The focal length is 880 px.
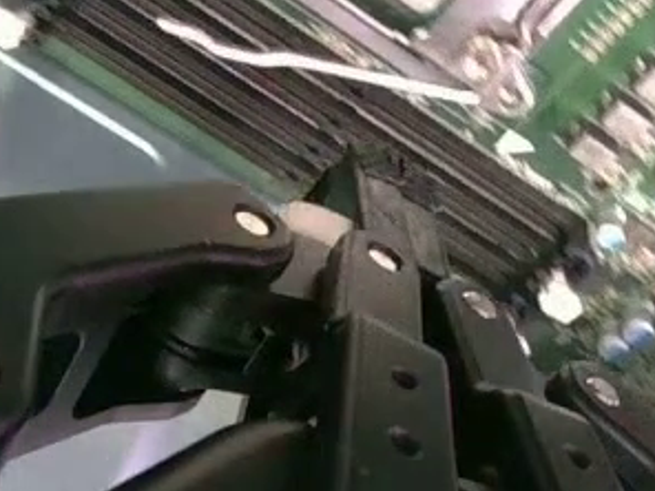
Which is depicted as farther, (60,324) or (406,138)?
(406,138)

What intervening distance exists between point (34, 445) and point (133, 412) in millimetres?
16

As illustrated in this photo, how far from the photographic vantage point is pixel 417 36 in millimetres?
191

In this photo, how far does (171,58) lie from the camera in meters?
0.21

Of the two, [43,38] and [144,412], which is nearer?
[144,412]

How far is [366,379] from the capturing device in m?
0.09

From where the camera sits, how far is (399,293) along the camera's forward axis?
11.5 centimetres

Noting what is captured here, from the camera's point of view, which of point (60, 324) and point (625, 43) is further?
point (625, 43)

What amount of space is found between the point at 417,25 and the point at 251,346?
0.10 meters

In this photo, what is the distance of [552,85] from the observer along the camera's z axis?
20.0cm

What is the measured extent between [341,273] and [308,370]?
0.052 ft

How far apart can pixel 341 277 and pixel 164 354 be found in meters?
0.02

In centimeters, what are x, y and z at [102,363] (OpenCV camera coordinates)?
(-2.6, 1.4, 10.2)

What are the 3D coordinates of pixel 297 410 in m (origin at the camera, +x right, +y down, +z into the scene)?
(-0.003, 0.018, 0.097)

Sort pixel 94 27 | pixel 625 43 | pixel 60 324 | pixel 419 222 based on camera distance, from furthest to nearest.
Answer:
pixel 94 27 > pixel 625 43 > pixel 419 222 > pixel 60 324

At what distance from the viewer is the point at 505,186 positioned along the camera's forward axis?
0.22 m

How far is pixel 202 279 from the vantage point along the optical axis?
102 millimetres

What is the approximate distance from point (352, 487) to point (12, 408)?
28 mm

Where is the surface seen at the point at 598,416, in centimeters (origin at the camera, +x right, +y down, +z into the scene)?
(3.5, 2.2, 11.2)

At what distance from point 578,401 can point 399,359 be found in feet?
0.11

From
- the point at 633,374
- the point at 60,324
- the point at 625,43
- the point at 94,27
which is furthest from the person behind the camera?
the point at 633,374

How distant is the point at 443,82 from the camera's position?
20.3 cm

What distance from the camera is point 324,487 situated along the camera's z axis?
0.07 m
